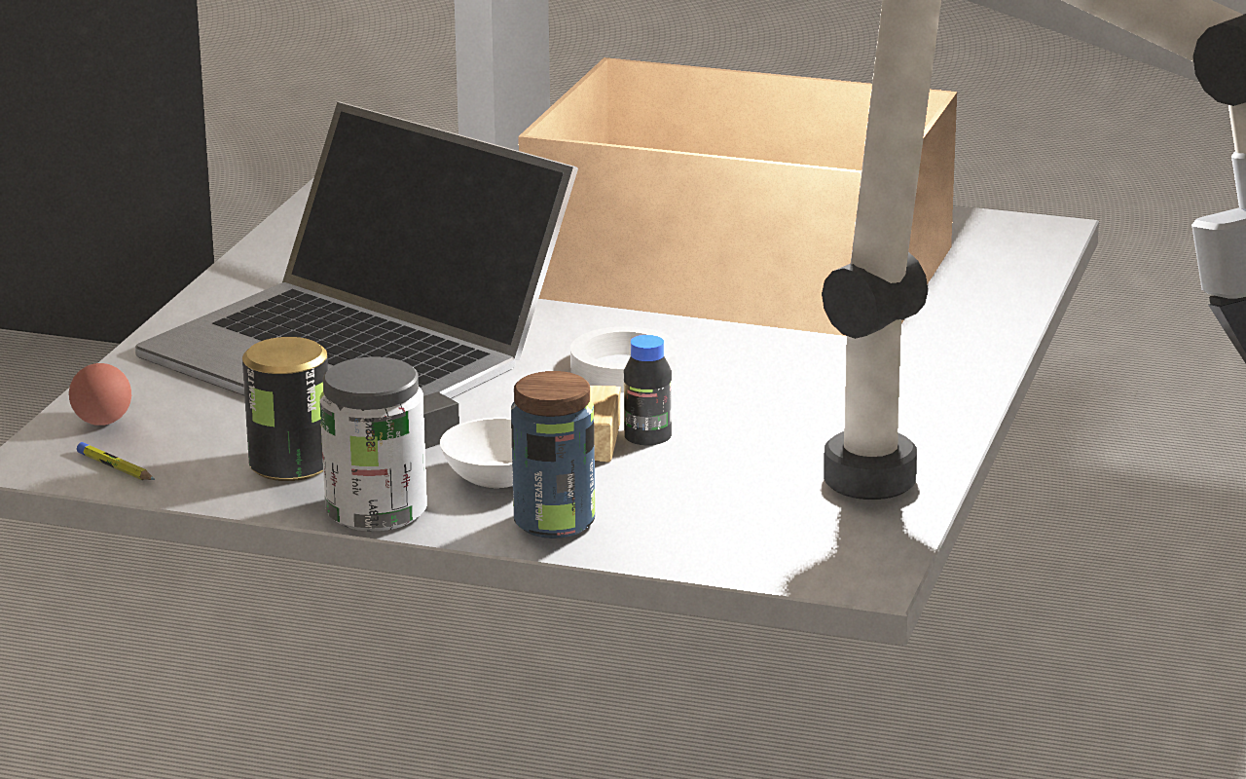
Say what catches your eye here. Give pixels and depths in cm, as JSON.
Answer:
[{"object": "laptop", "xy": [399, 259], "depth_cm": 304.3}]

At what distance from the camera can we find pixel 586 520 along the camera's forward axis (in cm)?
262.7

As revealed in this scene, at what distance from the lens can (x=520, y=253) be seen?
2961mm

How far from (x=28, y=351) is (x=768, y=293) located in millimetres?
1844

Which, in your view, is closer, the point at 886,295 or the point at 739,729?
the point at 886,295

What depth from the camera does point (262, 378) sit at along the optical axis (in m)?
2.690

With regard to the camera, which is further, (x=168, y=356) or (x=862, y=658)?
(x=862, y=658)

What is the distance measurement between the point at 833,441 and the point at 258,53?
3.321 metres

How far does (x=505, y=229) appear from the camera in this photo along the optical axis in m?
2.975

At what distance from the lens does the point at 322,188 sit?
10.214ft

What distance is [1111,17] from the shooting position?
2363mm

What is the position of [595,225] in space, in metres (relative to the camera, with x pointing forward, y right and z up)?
(3.057, -0.027, 0.162)

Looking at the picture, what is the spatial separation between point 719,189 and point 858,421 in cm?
40.5

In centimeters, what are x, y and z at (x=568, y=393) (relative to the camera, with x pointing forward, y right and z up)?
(258.3, -4.6, -0.4)

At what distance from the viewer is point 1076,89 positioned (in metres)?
5.616

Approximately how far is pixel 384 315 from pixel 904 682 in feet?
3.040

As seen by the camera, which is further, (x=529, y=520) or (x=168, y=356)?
(x=168, y=356)

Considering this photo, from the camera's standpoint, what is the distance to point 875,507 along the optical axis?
2674 millimetres
